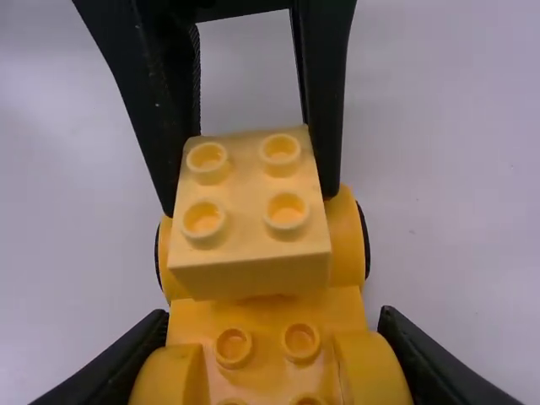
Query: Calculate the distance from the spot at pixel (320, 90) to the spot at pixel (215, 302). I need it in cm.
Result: 5.8
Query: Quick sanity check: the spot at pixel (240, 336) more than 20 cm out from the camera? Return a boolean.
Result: False
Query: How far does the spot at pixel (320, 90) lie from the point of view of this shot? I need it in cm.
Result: 7.4
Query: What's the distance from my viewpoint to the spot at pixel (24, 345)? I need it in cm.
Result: 10.9
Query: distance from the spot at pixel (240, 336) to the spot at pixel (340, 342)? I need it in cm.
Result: 2.4
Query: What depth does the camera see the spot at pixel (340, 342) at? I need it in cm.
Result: 7.5
